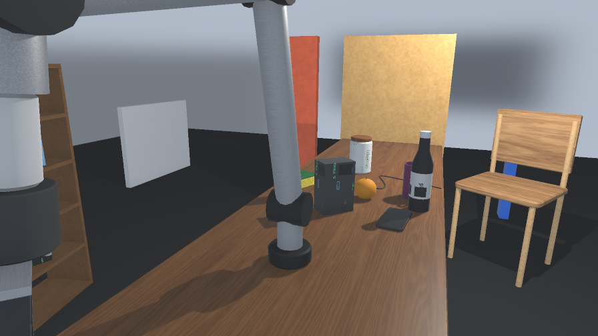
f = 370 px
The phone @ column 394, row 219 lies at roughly 99.5 cm from the camera.
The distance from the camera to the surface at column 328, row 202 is 103.4 cm.
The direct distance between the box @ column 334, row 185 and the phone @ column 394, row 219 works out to 18.6 cm.
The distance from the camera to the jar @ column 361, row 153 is 142.9 cm.
